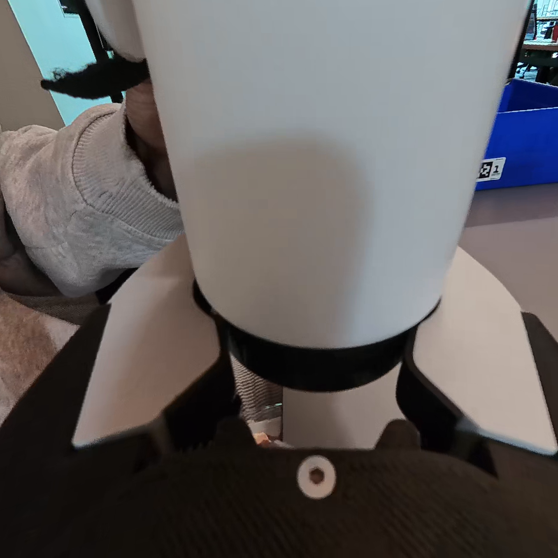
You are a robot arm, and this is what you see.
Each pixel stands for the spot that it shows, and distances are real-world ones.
Operator: How far apart, point to point, are the spot at (x=64, y=434) and the spot at (x=165, y=62)? A rough figure will do.
Robot: Just about 7 centimetres.
Operator: Of the two, the spot at (x=526, y=148) and the spot at (x=64, y=434), which one is farther back?
Robot: The farther one is the spot at (x=526, y=148).
Operator: Tell me if the spot at (x=189, y=443) is farther away than the spot at (x=165, y=62). Answer yes or no.
Robot: yes
Operator: How far would I have to move to get from the spot at (x=526, y=148) to the spot at (x=230, y=310) in a straight line? A rough figure will do.
Robot: Straight line: 45 centimetres.
Operator: What depth would a depth sensor at the camera report for the spot at (x=292, y=160)? A rough figure will do.
Robot: Its depth is about 5 centimetres.
Operator: How far into the scene is the spot at (x=191, y=373), counting from the camera? A rough figure will do.
Robot: It's roughly 7 centimetres from the lens.
Operator: distance camera the spot at (x=230, y=310)
A rough figure will do.
Robot: About 8 centimetres.
